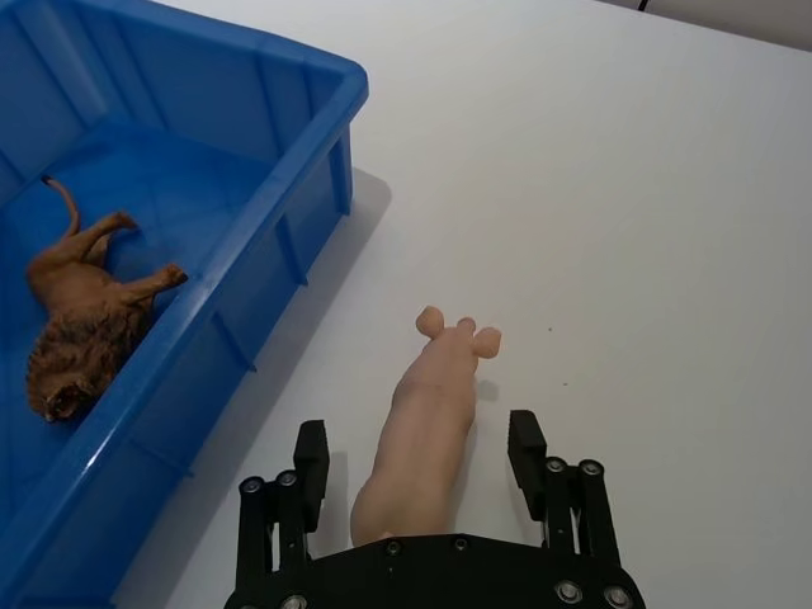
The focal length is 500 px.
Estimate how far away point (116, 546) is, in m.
0.163
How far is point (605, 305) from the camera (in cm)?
24.0
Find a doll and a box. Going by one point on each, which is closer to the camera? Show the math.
Doll: pixel (426, 424), depth ≈ 15.4 cm
Box: pixel (341, 83), depth ≈ 21.0 cm
Comparison: 15.4 < 21.0
Closer to the camera: doll
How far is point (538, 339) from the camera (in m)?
0.229
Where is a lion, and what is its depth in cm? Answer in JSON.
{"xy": [81, 335], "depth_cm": 18.6}
